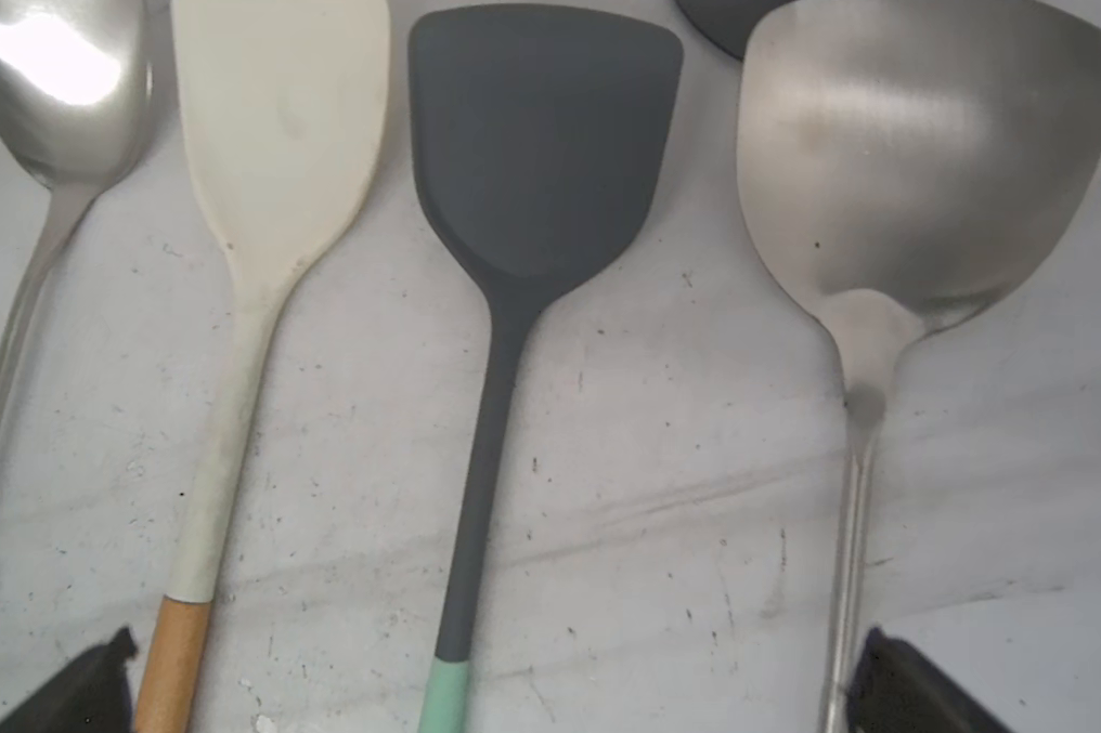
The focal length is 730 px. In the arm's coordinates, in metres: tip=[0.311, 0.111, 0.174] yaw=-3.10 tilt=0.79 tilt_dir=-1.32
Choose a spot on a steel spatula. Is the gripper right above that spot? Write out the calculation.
Steel spatula: pixel (924, 153)
Going straight down, the gripper lands at: (593, 585)
Offset right in the image ≈ 0.110 m
Offset up in the image ≈ 0.122 m
Image right, in the arm's axes = (cos(yaw), sin(yaw)) = (cos(-3.10), sin(-3.10)) = (-0.999, -0.042)
Image up, in the arm's axes = (-sin(yaw), cos(yaw)) = (0.042, -0.999)
Move = offset right * image right + offset up * image up = 0.110 * (-0.999, -0.042) + 0.122 * (0.042, -0.999) = (-0.105, -0.126) m
Target = tip + move = (0.311, 0.111) + (-0.105, -0.126) = (0.206, -0.015) m
Distance to move = sqrt((-0.105)^2 + (-0.126)^2) = 0.164 m
Lined up (within 0.02 m)? 0.164 >= 0.02, so no
